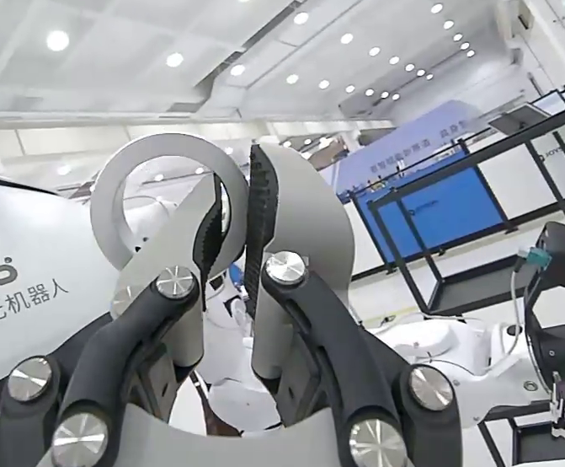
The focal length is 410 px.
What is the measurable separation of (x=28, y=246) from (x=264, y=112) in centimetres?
586.6

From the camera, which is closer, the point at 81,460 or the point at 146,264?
the point at 81,460

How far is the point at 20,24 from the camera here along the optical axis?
3121 mm

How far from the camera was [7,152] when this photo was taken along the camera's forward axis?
3.807 m

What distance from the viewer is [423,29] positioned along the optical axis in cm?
538.2

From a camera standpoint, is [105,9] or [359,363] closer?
[359,363]

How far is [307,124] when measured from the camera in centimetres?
599.8

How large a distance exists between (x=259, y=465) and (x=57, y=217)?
1.151ft

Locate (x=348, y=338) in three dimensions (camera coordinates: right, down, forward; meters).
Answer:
(0.012, 0.019, 0.081)

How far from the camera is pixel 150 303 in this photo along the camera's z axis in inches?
3.28

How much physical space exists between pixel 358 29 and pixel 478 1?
165.2 cm

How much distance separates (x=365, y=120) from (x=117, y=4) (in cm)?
389.5

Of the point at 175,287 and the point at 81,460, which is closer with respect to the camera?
the point at 81,460

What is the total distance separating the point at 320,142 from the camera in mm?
5813

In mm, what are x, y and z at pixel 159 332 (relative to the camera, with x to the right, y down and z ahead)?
(-24, 19, 81)

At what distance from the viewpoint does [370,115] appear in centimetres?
611.1

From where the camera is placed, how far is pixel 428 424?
2.88 inches
